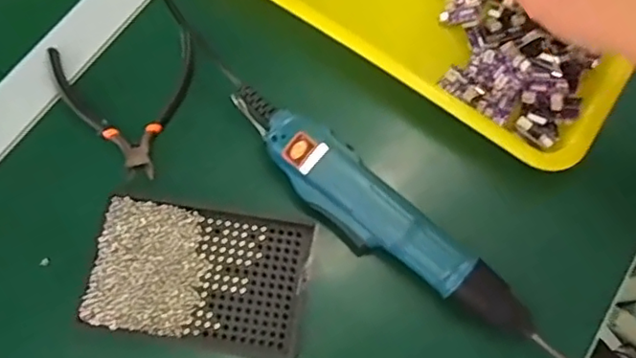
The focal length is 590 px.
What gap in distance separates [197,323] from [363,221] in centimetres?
12.2

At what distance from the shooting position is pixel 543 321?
1.482 ft

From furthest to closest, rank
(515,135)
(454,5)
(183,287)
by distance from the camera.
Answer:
(454,5) → (515,135) → (183,287)

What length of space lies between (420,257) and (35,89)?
0.29 metres

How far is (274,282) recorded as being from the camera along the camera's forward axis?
1.238 feet

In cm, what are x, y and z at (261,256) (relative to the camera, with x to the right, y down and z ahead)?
(-3.6, 5.0, 38.2)

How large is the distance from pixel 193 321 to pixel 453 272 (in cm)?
16.4

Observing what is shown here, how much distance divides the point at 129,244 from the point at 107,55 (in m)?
0.16

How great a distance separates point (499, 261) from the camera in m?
0.47

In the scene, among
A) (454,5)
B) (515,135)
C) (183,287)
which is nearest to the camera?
(183,287)

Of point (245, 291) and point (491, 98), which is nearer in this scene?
point (245, 291)

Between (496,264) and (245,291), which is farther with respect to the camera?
(496,264)

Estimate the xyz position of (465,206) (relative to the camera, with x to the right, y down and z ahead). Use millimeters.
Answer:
(116, 22, 470)

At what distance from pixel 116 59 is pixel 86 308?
192 millimetres

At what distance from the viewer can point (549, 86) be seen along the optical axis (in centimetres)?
41.6

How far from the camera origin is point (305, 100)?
0.49 m

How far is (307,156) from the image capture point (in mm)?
383

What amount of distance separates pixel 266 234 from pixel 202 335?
0.07 metres

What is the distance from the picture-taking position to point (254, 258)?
0.38 meters

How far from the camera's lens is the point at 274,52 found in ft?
1.59

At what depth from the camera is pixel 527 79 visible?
417 mm

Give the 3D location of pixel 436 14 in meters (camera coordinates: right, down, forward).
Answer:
(0.092, -0.127, 0.457)

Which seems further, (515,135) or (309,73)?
(309,73)
